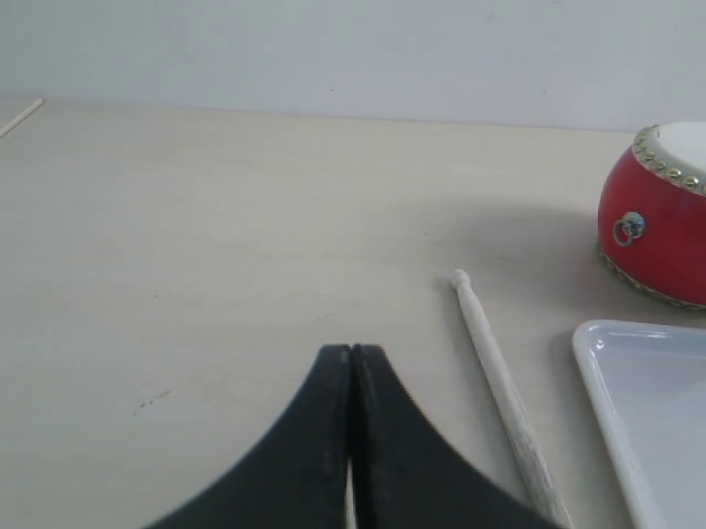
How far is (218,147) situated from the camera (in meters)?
0.605

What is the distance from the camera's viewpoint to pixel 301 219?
0.492 meters

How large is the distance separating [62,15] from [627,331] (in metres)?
0.668

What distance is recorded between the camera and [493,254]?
46.4 centimetres

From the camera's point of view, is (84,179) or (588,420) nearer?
(588,420)

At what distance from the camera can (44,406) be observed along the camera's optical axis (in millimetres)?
317

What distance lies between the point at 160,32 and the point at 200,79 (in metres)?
0.067

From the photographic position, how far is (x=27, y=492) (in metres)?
0.275

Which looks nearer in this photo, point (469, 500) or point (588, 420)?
point (469, 500)

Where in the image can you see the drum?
(662,216)

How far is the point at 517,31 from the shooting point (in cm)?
64.1

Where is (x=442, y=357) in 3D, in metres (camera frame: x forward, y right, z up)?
(0.361, 0.061, -0.079)

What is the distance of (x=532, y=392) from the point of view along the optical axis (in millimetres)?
342

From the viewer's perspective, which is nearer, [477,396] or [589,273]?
[477,396]

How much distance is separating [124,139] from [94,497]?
0.428 metres

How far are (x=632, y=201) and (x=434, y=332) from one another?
181mm

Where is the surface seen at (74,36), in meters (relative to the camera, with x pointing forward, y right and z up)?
(0.649, -0.327, 0.240)

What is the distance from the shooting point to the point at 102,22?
639 mm
